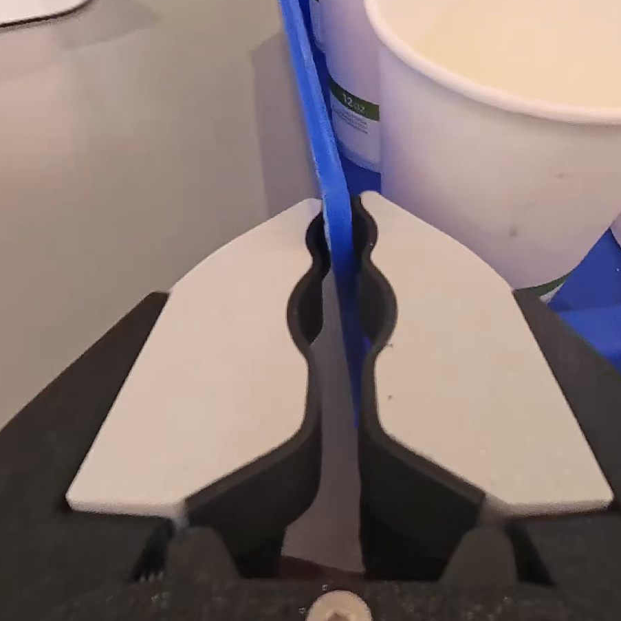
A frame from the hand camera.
distance camera the point at (82, 285)
A rough figure will do. Its depth is about 24 cm.
If you measured straight from the point at (463, 426) to the point at (470, 151) with a ruler, what would you get? A rough figure will do. It's about 7 cm.
Camera-to-point at (18, 232) range? A rough figure will do. It's roughly 25 cm from the lens.
how far away is the point at (329, 454) from the camera in this shot
A rough figure will do. Close to 19 cm.
Distance from the point at (18, 232) to the point at (80, 329)? A rough figure will do. About 6 cm.
Estimate the camera's range to the point at (470, 151). A rough figure will do. The camera is 12 cm from the point at (470, 151).
Of the point at (80, 329) and the point at (159, 346), which has the smaller depth? The point at (159, 346) is closer to the camera.
